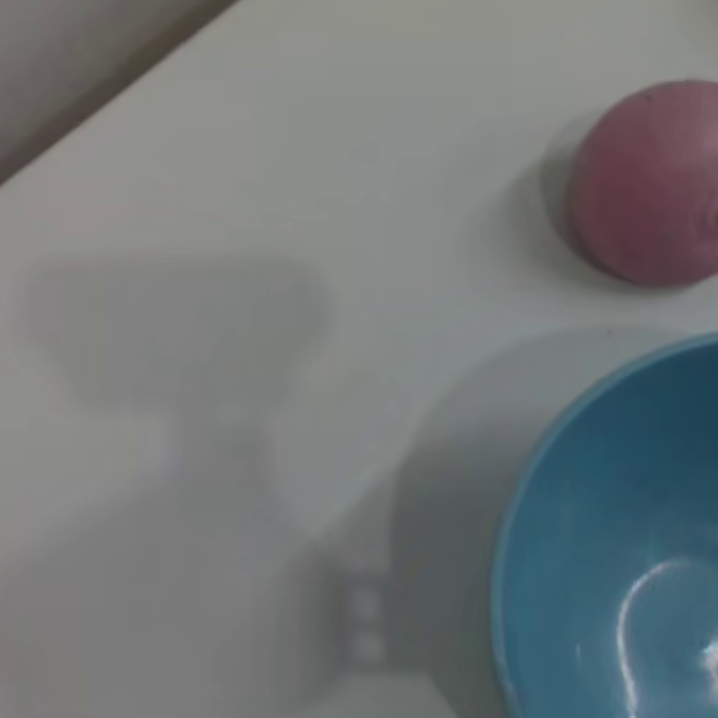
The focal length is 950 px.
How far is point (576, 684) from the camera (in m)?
0.277
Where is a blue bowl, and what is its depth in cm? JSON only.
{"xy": [610, 594], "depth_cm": 28.8}
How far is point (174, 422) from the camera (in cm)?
32.5
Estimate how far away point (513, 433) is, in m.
0.314
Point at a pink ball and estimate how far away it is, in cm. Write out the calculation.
Pixel: (652, 179)
Edge pixels: (649, 87), (649, 286)
Size in pixels = 286 − 87 = 199 px
Real size ≈ 6.3 cm
Depth = focal length × real size ÷ size in pixels = 950 × 6.3 ÷ 199 = 30.1 cm
